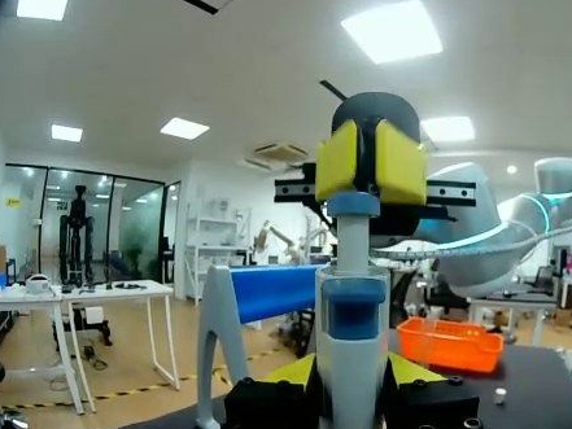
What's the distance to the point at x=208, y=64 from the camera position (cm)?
The distance from the camera to the point at x=208, y=64 is 224 cm.
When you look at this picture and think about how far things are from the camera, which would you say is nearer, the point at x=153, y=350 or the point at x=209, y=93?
For the point at x=153, y=350 versus the point at x=209, y=93, closer to the camera is the point at x=153, y=350.
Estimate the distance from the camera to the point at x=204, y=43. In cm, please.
The point at x=204, y=43 has a depth from the camera of 194 cm.
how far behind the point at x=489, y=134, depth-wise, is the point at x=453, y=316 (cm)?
Along the depth axis, the point at x=453, y=316 lies beyond the point at x=489, y=134 by 41 cm.
